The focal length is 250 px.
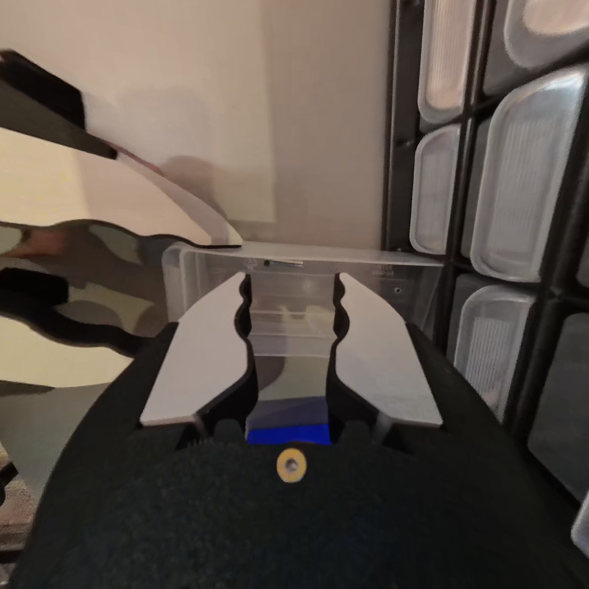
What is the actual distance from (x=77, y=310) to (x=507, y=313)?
0.255m

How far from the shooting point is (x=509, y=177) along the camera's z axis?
0.073 m

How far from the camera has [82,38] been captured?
5.31 inches

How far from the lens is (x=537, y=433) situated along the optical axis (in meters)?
0.082

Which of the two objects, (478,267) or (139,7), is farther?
(139,7)

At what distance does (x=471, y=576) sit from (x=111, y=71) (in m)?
0.237

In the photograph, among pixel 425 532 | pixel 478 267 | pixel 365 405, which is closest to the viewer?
pixel 425 532

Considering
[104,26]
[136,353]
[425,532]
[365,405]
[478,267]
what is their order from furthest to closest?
[104,26] → [136,353] → [478,267] → [365,405] → [425,532]

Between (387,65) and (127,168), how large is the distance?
155mm

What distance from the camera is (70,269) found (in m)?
0.175

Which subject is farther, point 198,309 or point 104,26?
point 104,26

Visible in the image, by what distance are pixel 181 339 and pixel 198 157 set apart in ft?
0.415

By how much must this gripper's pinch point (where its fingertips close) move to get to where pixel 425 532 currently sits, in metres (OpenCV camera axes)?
(0.023, 0.050, -0.102)

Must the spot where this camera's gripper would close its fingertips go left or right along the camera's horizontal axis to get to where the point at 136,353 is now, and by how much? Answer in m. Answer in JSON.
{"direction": "left", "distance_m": 0.071}

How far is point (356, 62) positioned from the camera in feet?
0.469

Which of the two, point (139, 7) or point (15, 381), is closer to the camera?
point (15, 381)

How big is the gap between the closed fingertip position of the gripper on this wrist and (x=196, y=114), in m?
0.114

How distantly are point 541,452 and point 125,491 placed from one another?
11.9 centimetres

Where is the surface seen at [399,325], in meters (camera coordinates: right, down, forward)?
(0.038, 0.011, 0.090)

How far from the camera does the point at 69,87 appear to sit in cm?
8.5

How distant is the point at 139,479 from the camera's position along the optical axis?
0.047 meters

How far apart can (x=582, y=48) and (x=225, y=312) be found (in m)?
0.124

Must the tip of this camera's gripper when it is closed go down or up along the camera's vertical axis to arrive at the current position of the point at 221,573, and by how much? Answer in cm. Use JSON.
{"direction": "down", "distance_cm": 5.2}

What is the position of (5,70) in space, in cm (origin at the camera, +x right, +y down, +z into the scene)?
(-8.5, -6.6, 7.3)

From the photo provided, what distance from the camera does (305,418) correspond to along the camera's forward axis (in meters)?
0.226

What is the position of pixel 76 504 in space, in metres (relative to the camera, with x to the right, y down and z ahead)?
(-0.041, 0.040, 0.047)

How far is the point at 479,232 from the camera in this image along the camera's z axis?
8.3 cm
